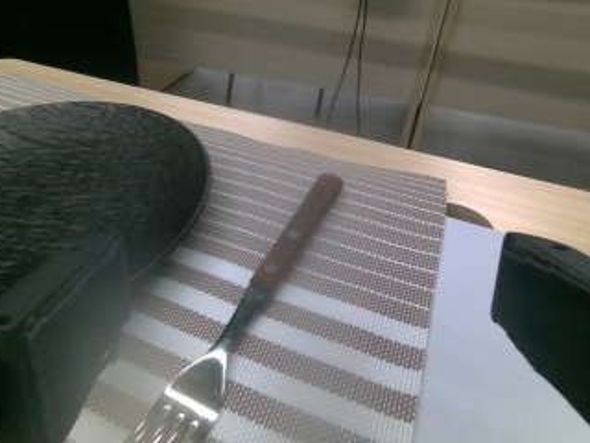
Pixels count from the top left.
So how far away from us is the wooden-handled steel fork at 253,299 in this picture? Use cm. A rough figure will do. Don't use digits.
Answer: nineteen centimetres
Please determine how far apart the wooden-handled steel fork at 253,299 and pixel 570,412 are. Use cm. A rough figure will do. Don't use digits.
Answer: fourteen centimetres
From the camera's point of view, is pixel 264,106 or pixel 67,139 farther away?
Answer: pixel 264,106
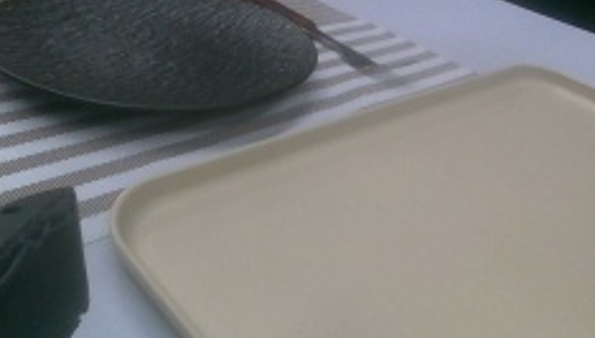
So how far away from us is the plate at 143,44 in this picture? Use cm. A rough figure will do. Don't use digits.
Answer: thirty-seven centimetres
Please determine how far apart pixel 519,202 and the plate at 143,44 are. Use cm. A rough figure will do. Don't use digits.
Answer: twenty-six centimetres
From the camera's point of view, is pixel 377,128 or pixel 212,217 farther away?
Answer: pixel 377,128
